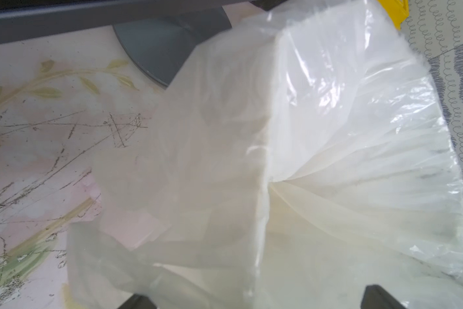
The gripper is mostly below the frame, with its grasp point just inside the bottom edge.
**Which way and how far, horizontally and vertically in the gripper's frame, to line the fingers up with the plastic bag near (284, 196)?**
3.2 cm to the right, 6.6 cm down

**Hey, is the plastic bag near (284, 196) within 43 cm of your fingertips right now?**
Yes

